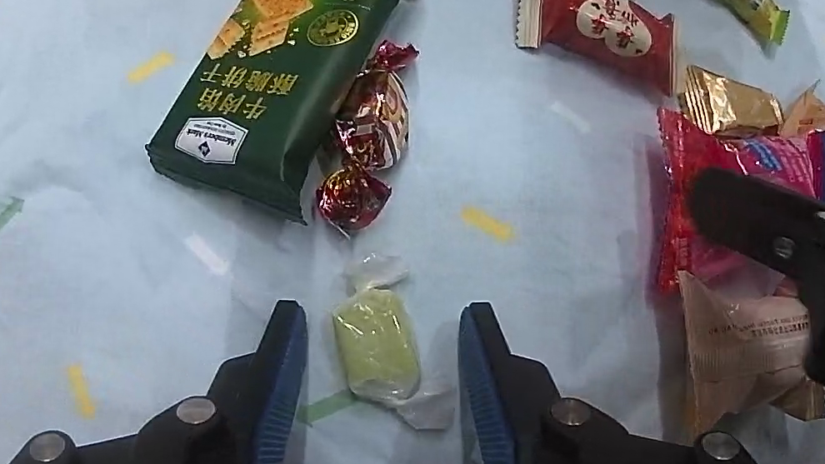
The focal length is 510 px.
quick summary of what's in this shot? A gripper's two jaws sit on either side of a wrapped candy on a light blue surface, with other packaged snacks and sweets around it.
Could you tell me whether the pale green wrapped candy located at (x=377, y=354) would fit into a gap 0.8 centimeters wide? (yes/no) no
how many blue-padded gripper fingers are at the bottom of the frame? Two
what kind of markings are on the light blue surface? Scattered short yellow, white and green strips
